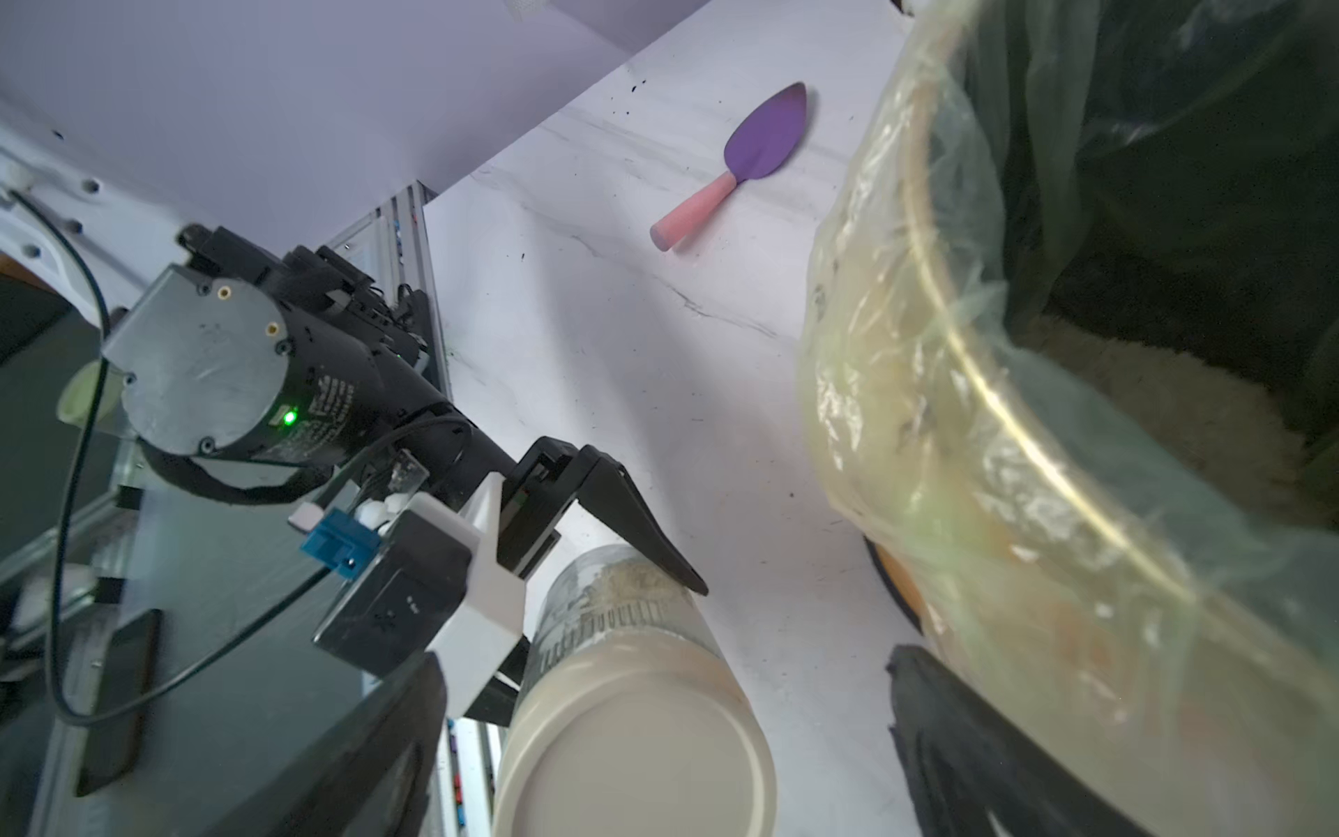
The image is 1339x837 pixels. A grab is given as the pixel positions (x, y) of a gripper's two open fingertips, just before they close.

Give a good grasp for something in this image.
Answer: [[277, 672], [282, 596]]

